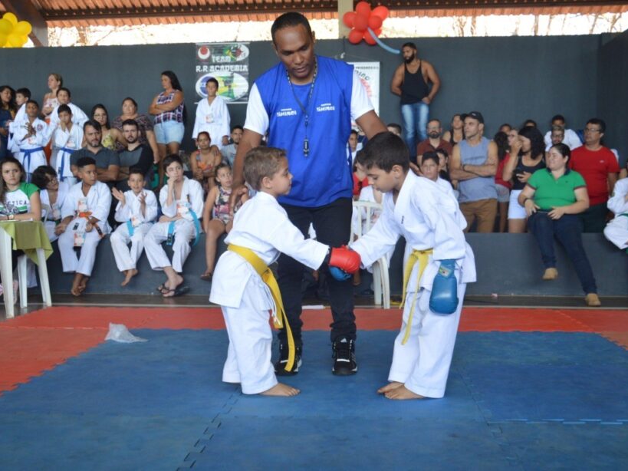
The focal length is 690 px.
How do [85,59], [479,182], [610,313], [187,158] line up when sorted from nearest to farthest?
1. [610,313]
2. [479,182]
3. [187,158]
4. [85,59]

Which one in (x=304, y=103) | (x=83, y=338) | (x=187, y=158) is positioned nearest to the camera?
(x=304, y=103)

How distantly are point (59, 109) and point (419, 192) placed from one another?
644cm

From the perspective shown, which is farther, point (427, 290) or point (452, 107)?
point (452, 107)

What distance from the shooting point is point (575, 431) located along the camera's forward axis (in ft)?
7.84

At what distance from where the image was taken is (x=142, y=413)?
2608mm

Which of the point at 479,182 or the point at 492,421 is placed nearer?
the point at 492,421

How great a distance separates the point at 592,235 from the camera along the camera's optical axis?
20.6ft

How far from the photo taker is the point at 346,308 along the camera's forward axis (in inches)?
129

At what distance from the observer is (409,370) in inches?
115

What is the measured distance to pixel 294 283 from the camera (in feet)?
10.9

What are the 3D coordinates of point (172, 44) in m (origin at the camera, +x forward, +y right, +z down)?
(10.20, -2.11, -2.85)

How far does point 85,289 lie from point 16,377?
3531 millimetres

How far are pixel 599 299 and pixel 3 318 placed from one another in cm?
482

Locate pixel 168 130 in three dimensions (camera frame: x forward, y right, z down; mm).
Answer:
(8590, -1826, -1312)

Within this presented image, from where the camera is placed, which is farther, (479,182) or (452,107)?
(452,107)

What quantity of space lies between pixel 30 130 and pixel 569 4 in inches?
327

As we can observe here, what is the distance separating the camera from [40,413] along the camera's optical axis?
2596 mm

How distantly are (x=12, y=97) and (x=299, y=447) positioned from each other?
27.5 ft

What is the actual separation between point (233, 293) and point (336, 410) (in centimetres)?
63

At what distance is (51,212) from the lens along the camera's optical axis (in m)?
6.56

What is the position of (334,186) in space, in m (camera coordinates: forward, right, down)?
(3.26, 0.10, -0.23)

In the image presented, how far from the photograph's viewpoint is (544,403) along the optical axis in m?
2.73
